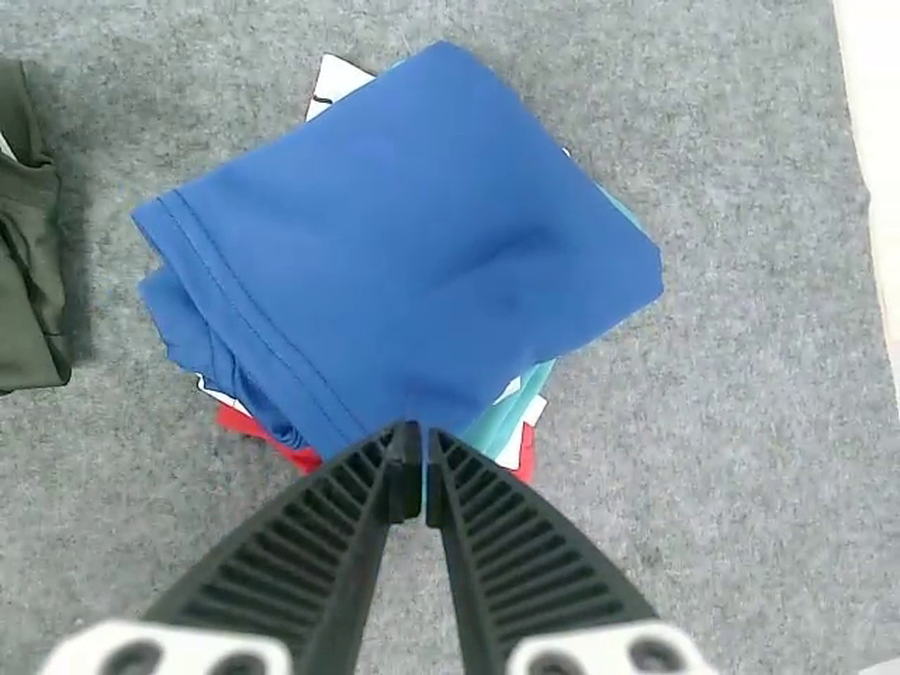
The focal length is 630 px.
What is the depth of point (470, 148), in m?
0.261
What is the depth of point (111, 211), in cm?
28.5
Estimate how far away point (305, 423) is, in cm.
21.7
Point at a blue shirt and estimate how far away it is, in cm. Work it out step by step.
Pixel: (409, 269)
Endpoints: (199, 376), (578, 167)
Size in the image = sqrt((578 - 199)^2 + (376 - 167)^2) = 433 px
Actual size ≈ 17.2 cm
Depth = focal length * actual size / size in the image = 630 * 17.2 / 433 = 25.0 cm
